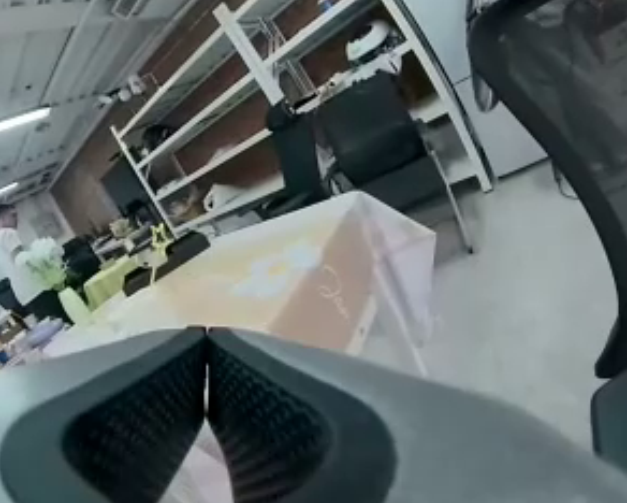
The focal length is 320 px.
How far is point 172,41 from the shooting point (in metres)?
2.69

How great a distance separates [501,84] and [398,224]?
39.1 centimetres

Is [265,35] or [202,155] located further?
[202,155]

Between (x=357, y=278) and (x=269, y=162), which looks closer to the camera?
(x=357, y=278)

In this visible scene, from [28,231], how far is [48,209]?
1.645 feet

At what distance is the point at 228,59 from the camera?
2.61m

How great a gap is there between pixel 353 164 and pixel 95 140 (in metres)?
4.22

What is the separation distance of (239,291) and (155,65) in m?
3.54

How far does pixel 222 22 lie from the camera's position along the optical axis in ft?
6.11

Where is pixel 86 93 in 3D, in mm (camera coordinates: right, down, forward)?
(-3013, -2073, 3299)

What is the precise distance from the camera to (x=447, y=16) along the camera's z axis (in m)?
1.54

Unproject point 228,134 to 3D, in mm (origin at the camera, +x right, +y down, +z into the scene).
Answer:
(-822, -1168, 3042)

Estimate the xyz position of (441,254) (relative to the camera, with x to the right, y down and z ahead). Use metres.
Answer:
(0.664, 0.031, 1.761)

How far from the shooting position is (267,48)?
7.799ft

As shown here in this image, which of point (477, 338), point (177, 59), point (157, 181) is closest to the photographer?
point (477, 338)

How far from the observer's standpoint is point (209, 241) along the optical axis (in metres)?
1.00

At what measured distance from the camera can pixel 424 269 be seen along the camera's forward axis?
78.6cm

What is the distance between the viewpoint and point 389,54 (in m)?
1.71

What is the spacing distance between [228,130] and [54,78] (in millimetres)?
2015

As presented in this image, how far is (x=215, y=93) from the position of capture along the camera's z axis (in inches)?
112.69

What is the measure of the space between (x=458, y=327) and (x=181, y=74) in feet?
8.45

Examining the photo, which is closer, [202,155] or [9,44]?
[9,44]

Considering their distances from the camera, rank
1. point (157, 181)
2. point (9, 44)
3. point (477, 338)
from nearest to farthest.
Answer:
point (477, 338) → point (9, 44) → point (157, 181)
